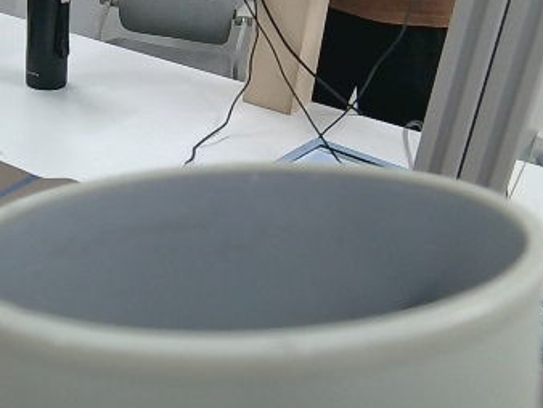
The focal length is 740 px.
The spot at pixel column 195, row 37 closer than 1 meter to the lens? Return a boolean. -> False
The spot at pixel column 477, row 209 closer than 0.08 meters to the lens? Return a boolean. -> False
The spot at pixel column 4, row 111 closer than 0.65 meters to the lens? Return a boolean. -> False
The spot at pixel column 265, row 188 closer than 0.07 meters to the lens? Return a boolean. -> False
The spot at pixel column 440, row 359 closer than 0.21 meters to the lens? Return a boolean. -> True
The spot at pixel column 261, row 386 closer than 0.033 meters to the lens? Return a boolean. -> False
